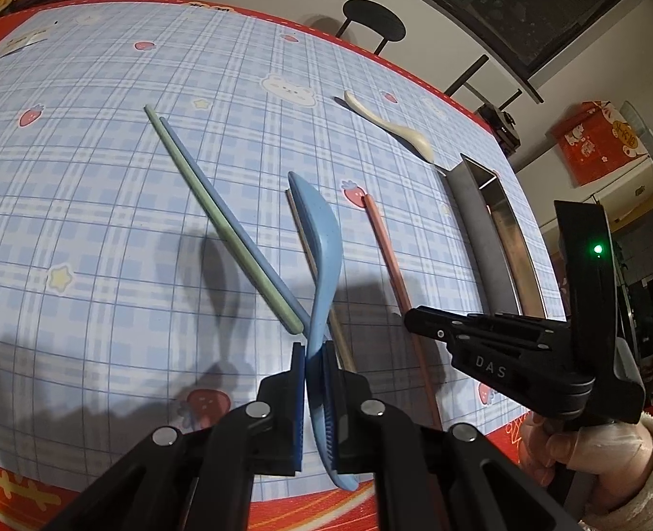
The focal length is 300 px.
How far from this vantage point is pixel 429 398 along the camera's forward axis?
21.1cm

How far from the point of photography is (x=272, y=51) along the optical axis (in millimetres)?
316

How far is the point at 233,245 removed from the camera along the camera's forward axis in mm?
185

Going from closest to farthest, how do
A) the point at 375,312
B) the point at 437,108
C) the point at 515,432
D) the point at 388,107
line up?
the point at 375,312 → the point at 515,432 → the point at 388,107 → the point at 437,108

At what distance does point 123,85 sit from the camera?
0.191 metres

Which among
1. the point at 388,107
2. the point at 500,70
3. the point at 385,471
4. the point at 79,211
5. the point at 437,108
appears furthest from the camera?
the point at 500,70

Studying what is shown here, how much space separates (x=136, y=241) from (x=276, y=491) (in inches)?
6.82

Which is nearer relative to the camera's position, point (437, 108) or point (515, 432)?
point (515, 432)

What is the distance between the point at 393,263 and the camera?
244 millimetres

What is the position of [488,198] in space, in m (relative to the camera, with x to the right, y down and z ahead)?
(0.242, -0.101, 0.387)

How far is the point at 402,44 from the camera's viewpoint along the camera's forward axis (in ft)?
3.382

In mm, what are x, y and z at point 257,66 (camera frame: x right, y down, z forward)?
(-78, -236, 285)

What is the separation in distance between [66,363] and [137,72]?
0.885 ft

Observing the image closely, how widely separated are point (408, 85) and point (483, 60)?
43.37 inches

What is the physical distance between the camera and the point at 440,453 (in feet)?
0.206

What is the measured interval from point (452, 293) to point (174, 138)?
0.930 feet

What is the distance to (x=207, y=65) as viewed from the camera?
0.250 meters

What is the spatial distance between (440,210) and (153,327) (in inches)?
12.12

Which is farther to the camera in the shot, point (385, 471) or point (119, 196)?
point (119, 196)

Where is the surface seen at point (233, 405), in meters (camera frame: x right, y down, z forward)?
(-0.051, 0.078, 0.146)

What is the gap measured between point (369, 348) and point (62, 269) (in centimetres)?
21.2

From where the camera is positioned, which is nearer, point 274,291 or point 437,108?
point 274,291

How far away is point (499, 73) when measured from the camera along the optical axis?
3.657ft
